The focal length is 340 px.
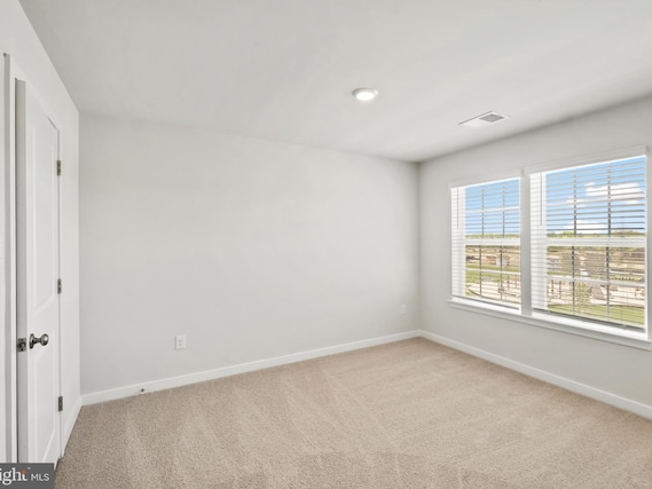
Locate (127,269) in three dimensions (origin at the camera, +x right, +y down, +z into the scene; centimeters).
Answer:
(-171, 22, 307)

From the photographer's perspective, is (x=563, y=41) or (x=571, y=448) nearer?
(x=563, y=41)

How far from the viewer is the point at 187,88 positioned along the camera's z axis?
246 cm

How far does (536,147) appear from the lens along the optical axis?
3.21 meters

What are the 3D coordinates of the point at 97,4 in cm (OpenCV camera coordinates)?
(-104, -110, 162)

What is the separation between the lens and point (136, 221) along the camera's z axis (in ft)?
10.1

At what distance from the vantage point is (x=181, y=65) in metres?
2.15

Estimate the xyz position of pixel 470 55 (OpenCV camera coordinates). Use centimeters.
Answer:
(85, -110, 197)

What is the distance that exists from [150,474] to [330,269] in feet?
8.20

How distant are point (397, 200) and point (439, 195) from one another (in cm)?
55

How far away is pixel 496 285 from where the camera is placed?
3.74 m

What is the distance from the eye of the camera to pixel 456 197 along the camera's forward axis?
4140 mm

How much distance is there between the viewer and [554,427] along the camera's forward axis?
2.39m

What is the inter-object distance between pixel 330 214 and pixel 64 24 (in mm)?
2751

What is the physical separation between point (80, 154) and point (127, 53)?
126cm

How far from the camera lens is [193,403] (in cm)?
290

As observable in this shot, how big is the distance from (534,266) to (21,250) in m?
3.80

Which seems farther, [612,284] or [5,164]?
[612,284]

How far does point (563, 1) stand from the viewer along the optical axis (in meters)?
1.51

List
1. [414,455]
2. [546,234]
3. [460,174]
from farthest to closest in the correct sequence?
1. [460,174]
2. [546,234]
3. [414,455]

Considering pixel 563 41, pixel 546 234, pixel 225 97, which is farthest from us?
pixel 546 234

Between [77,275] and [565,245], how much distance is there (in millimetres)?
4170

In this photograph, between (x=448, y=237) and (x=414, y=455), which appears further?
(x=448, y=237)
